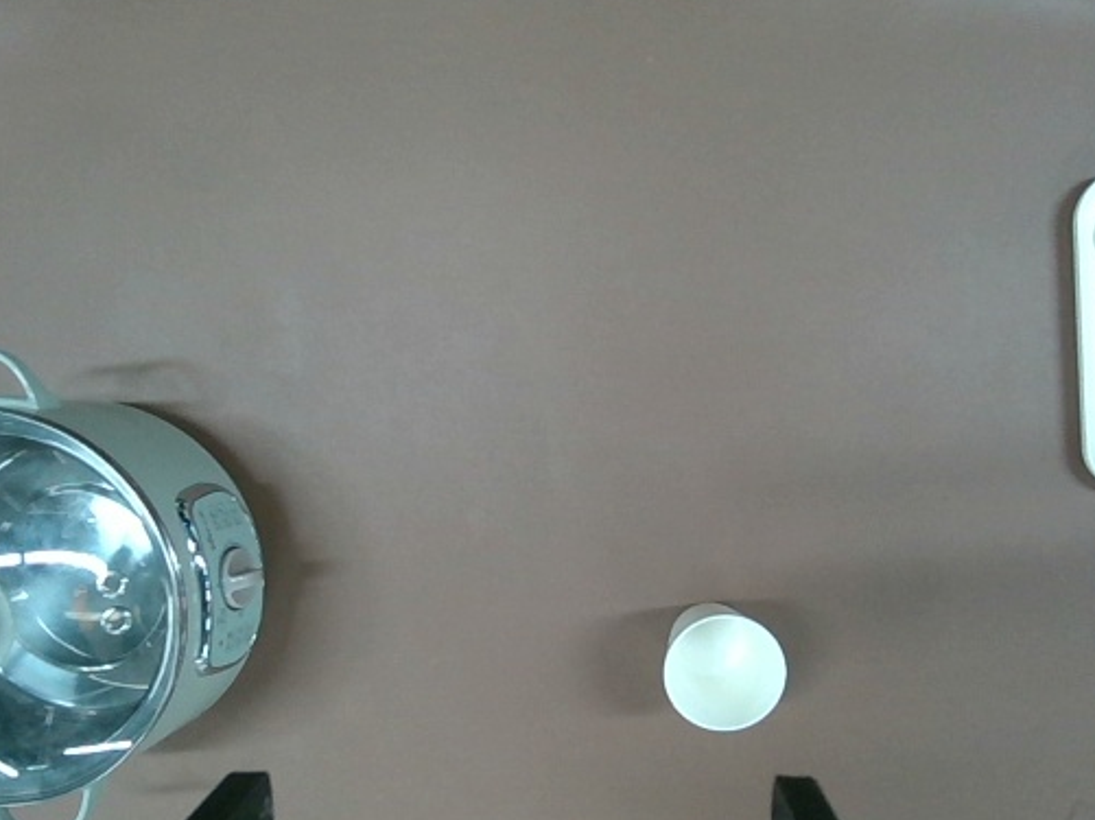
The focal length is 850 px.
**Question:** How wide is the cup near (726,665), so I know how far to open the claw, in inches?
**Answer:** 3.0 inches

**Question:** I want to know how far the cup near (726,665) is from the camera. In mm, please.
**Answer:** 540 millimetres

